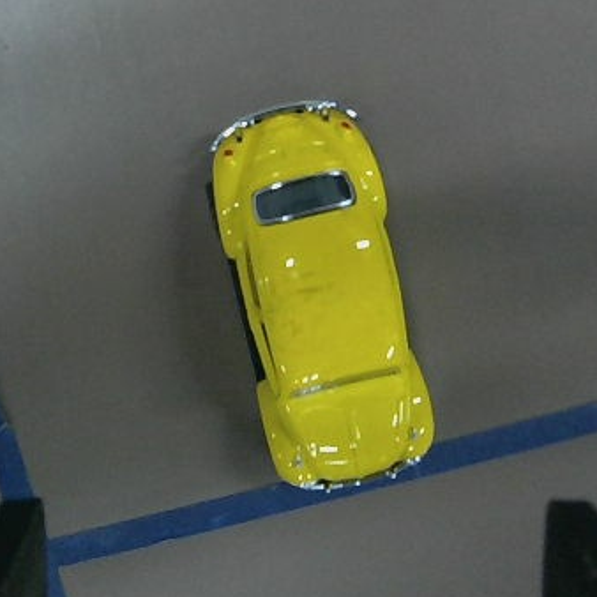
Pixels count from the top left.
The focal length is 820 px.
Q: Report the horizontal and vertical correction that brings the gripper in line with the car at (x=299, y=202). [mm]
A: 7 millimetres to the right / 59 millimetres up
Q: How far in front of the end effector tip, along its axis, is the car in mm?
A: 55 millimetres
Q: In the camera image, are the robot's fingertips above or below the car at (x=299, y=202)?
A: below
